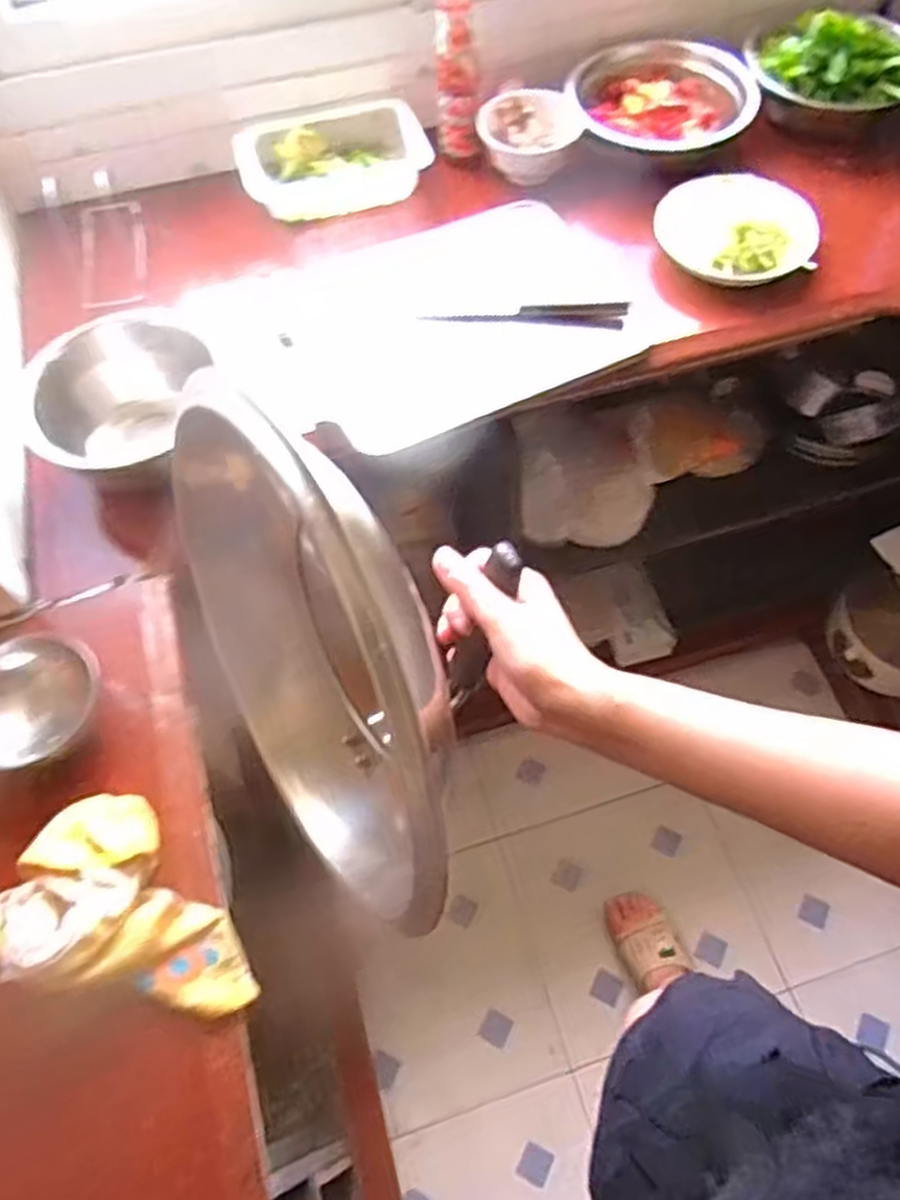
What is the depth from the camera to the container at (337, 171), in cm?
101.5
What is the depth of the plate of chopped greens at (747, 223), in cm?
95.3
